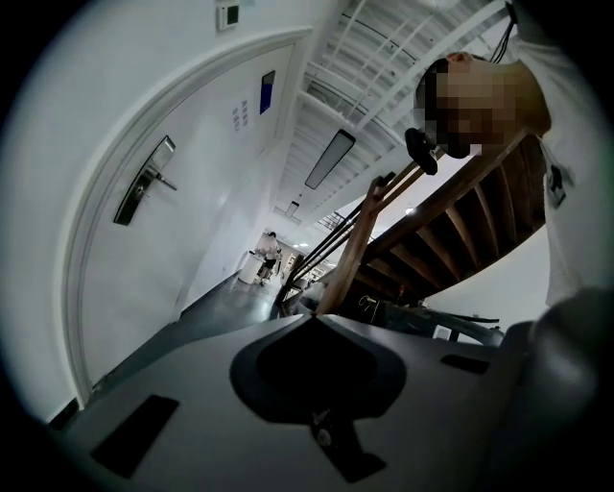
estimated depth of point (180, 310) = 101 centimetres.
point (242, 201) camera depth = 148 centimetres.
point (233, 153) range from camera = 79 centimetres.
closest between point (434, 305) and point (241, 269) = Point (434, 305).
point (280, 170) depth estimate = 245 centimetres.
